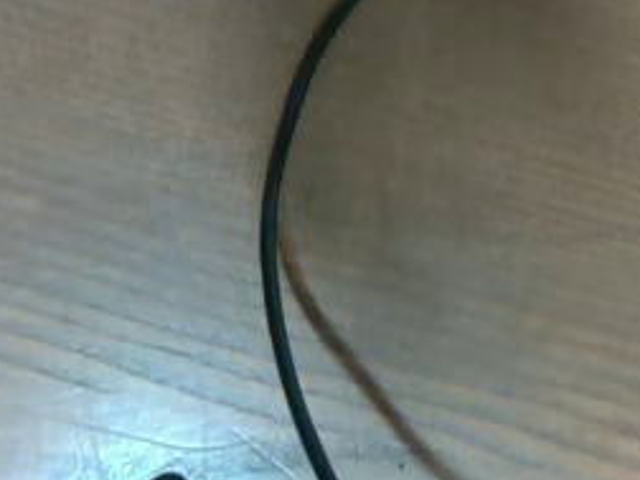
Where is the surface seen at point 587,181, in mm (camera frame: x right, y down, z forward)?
(88, -19, 262)

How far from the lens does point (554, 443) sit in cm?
26.3

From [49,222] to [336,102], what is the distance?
9.1 centimetres

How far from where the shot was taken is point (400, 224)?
26.1 centimetres

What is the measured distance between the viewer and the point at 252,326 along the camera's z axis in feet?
0.85

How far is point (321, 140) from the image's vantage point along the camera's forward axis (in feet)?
0.85

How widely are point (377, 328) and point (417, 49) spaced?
89 mm

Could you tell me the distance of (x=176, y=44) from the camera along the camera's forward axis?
0.851 feet

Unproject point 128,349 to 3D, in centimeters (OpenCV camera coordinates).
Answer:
(-5.5, 3.2, 26.0)

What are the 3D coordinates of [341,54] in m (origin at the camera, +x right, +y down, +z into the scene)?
(0.008, -0.058, 0.260)

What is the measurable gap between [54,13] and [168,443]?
131mm

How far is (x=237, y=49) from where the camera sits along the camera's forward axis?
0.852 ft

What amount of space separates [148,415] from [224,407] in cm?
2.2

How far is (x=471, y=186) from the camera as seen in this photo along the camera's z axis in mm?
261

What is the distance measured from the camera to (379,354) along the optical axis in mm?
261

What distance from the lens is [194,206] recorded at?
0.852 ft

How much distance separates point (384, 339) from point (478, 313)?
3.1 centimetres

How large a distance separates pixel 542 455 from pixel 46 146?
179 millimetres
